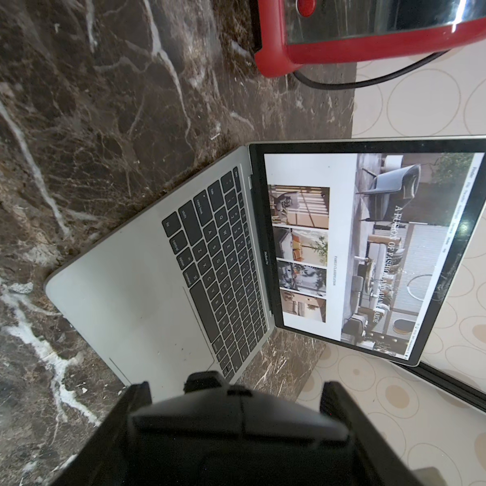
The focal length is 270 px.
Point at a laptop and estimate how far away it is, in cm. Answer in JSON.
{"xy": [312, 238], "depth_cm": 31.8}
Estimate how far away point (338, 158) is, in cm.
24.9
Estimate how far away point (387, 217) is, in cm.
26.4
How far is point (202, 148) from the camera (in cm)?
24.9
